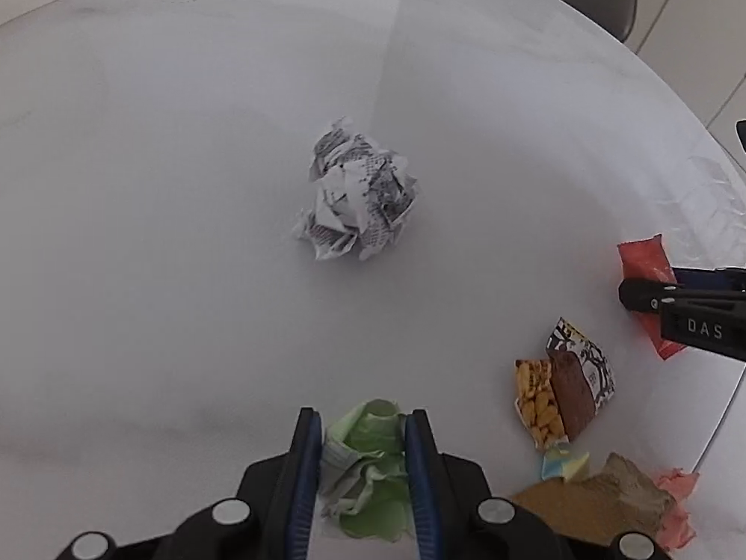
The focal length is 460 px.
Using column numbers that increase to the right, is the column of the packet located at (641, 259) the smaller number compared with the crumpled newspaper ball located at (358, 199)?

no

If the packet located at (641, 259) were nudged slightly leftward in the image, would it get farther sideways from the crumpled green paper ball located at (368, 474)?

no

An arm moving in from the image's left side grabs the first object it reaches horizontally. Which is it, the crumpled newspaper ball located at (358, 199) or the pink paper ball located at (678, 530)?

the crumpled newspaper ball

Suppose the picture is mirrored left-to-right. Is the crumpled green paper ball located at (368, 474) then to the right or left of the pink paper ball located at (678, 530)?

right

